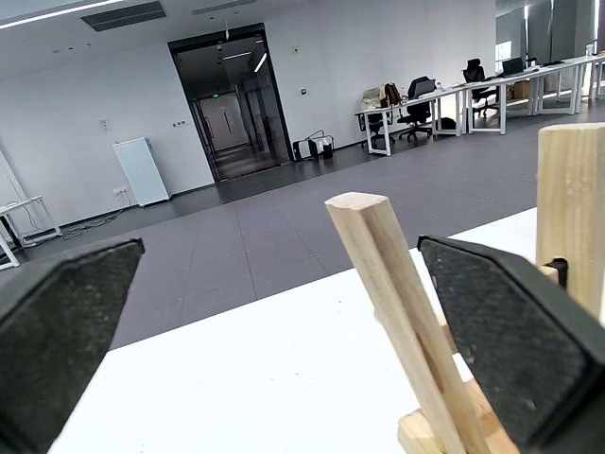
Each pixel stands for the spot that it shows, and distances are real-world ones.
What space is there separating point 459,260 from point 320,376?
30.5cm

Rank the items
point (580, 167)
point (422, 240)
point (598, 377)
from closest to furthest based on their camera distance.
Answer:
point (598, 377) → point (422, 240) → point (580, 167)

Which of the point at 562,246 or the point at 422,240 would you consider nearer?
the point at 422,240

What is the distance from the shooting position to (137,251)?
95 mm

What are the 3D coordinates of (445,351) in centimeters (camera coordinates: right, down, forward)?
(7.0, 5.4, 13.8)

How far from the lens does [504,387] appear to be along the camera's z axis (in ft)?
0.205

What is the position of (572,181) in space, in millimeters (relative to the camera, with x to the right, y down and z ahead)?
(165, -35, 172)

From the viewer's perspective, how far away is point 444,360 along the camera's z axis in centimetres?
14.0

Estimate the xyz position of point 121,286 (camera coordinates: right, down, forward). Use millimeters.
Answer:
(-54, 14, 86)

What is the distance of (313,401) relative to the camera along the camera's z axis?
0.310 meters

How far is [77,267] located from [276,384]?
1.048 ft

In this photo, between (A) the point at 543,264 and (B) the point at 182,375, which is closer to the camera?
(A) the point at 543,264

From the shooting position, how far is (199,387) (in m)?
0.363

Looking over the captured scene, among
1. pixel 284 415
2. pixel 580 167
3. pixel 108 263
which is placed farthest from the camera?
pixel 284 415

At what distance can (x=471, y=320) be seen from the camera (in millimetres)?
74

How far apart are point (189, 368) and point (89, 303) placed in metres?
0.375

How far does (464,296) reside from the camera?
0.249ft

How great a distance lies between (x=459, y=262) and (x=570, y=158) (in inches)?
6.33

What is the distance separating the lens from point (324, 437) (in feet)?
0.893

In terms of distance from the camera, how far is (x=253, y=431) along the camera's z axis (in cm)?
29.3

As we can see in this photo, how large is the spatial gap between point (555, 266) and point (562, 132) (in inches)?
3.32

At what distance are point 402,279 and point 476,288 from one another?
5.7 cm

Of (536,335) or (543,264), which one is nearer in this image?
(536,335)
